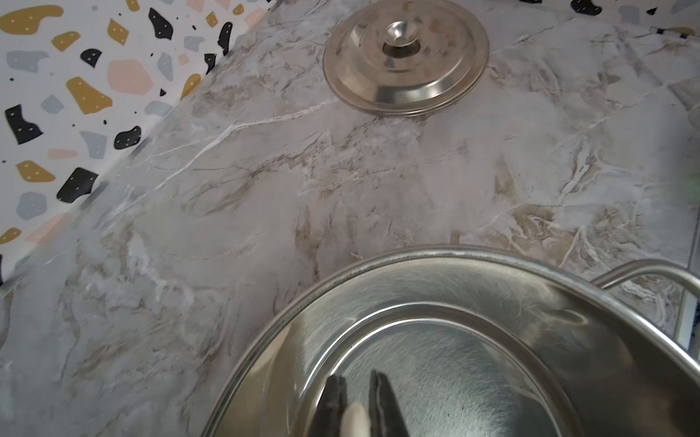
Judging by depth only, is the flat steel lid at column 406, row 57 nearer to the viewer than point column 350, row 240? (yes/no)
No.
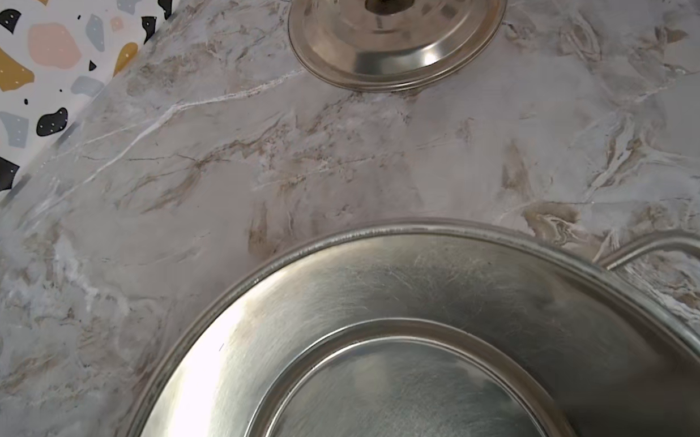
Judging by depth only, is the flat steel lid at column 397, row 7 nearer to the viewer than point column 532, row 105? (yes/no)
No.
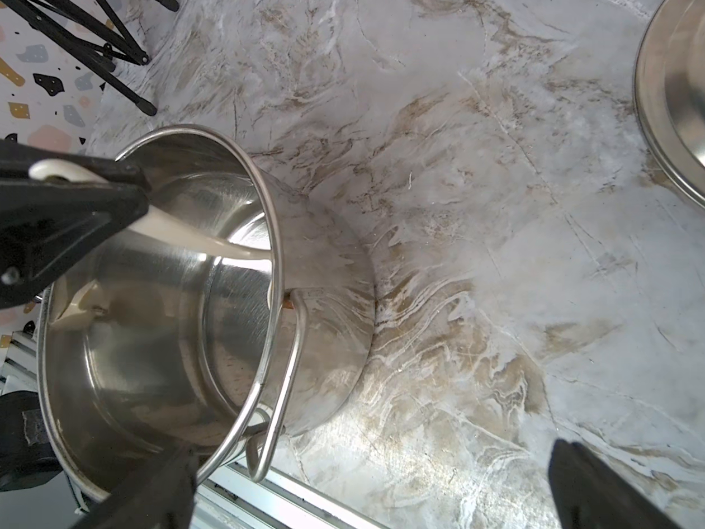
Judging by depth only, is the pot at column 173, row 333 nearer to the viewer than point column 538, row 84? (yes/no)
No.
